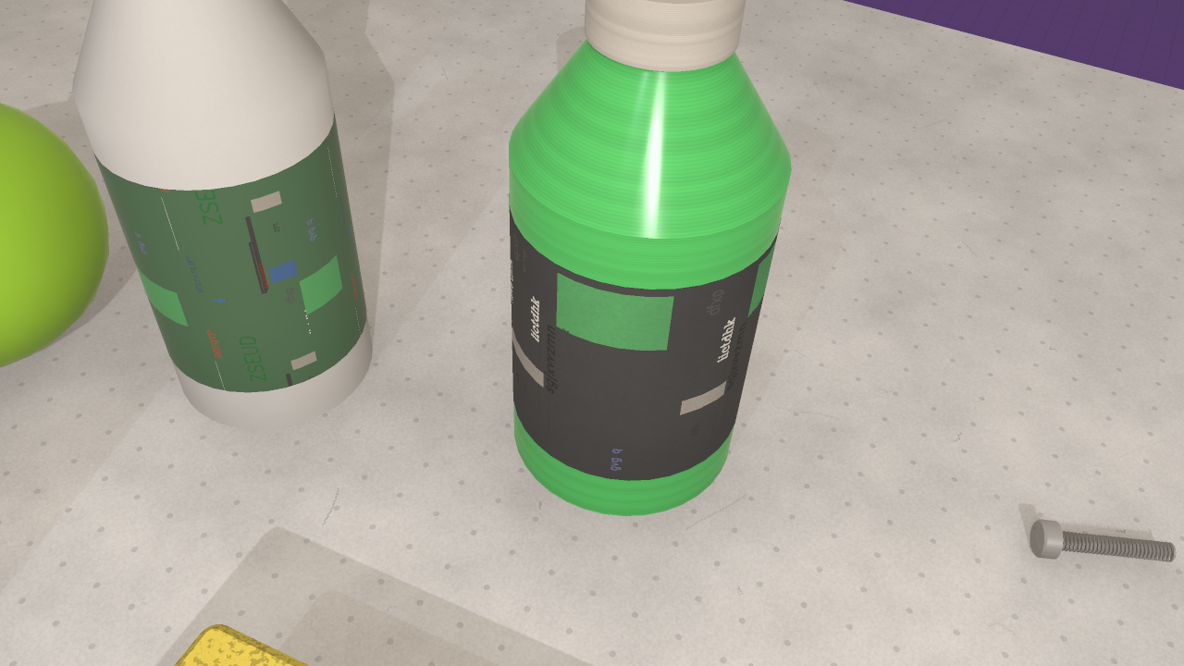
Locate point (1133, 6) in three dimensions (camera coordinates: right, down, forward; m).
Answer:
(1.158, -0.697, 2.065)

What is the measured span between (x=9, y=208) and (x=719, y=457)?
0.614 feet

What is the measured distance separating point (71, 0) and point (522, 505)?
13.55 inches

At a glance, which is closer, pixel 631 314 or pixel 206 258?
pixel 631 314

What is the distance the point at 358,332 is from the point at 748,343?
10.9 centimetres

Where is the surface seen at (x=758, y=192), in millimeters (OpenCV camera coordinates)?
(33, -28, 190)

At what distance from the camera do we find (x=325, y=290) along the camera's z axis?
243 millimetres

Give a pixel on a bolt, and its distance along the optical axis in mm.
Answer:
[1057,541], 237 mm

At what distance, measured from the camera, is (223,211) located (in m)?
0.212

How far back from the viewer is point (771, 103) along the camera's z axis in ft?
1.300

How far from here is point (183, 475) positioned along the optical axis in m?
0.250

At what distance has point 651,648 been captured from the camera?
0.221m

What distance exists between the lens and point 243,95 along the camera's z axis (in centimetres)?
20.0

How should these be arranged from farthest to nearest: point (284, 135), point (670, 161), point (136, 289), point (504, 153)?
point (504, 153)
point (136, 289)
point (284, 135)
point (670, 161)

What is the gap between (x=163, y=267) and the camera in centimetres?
22.5

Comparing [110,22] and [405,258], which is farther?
[405,258]

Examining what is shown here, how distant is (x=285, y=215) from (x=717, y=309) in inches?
3.96

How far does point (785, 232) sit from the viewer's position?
0.335 m
